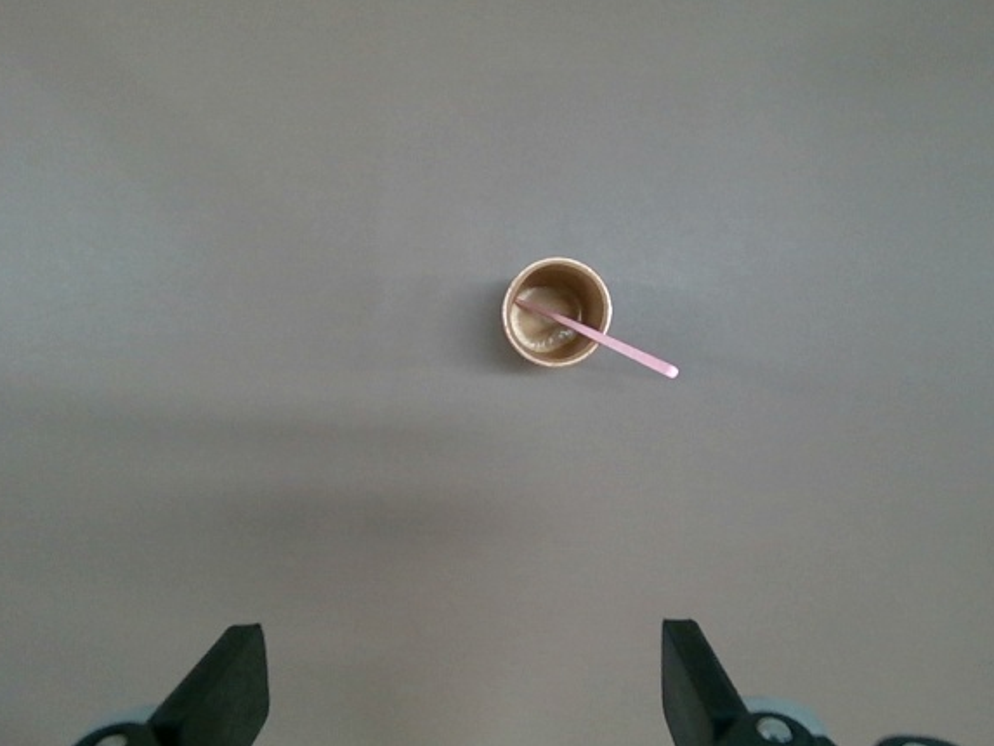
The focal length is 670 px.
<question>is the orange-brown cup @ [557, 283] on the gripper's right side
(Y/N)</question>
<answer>Y.</answer>
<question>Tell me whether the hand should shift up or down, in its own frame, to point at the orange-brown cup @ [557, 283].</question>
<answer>up</answer>
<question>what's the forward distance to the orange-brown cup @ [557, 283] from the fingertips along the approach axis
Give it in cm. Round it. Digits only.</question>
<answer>43</answer>
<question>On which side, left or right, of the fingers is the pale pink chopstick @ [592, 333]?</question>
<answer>right</answer>
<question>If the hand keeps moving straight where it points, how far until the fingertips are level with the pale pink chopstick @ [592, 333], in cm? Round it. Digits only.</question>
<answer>34</answer>
